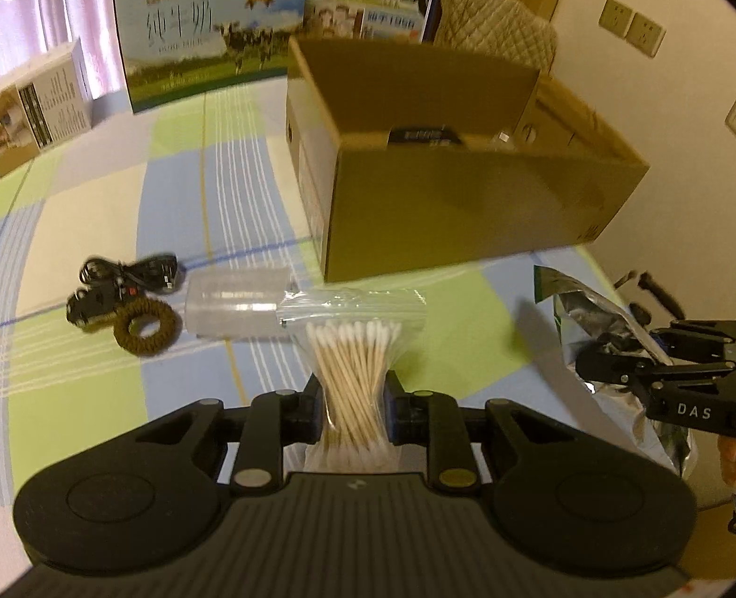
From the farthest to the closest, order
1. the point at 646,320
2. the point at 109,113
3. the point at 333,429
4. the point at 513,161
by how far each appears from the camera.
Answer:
the point at 646,320
the point at 109,113
the point at 513,161
the point at 333,429

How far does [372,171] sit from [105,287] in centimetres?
22.4

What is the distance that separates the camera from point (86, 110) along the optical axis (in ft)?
1.074

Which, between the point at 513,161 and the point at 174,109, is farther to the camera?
the point at 174,109

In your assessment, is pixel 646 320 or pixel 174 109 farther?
pixel 646 320

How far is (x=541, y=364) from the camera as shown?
0.882 ft

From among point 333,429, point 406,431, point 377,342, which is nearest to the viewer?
point 406,431

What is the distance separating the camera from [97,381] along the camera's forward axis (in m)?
0.200

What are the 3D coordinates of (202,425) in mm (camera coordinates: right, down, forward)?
(-42, 32, 78)

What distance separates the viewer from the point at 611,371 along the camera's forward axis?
176mm

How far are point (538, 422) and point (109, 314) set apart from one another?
280 mm

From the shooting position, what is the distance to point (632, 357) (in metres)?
0.166

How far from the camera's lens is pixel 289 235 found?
0.301 meters

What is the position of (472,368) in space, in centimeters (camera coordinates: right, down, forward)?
(8.0, 5.3, 25.7)

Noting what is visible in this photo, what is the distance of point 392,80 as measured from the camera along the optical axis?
342mm

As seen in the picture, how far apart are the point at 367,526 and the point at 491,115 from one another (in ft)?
1.655

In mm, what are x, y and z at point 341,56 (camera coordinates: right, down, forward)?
(-26, -251, 300)

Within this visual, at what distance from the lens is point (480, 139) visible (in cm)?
45.1

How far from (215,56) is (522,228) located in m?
0.468

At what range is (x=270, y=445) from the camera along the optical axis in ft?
0.238

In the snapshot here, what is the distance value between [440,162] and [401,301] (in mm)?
89

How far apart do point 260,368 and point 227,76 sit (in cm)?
44.8

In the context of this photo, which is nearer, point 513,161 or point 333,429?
point 333,429
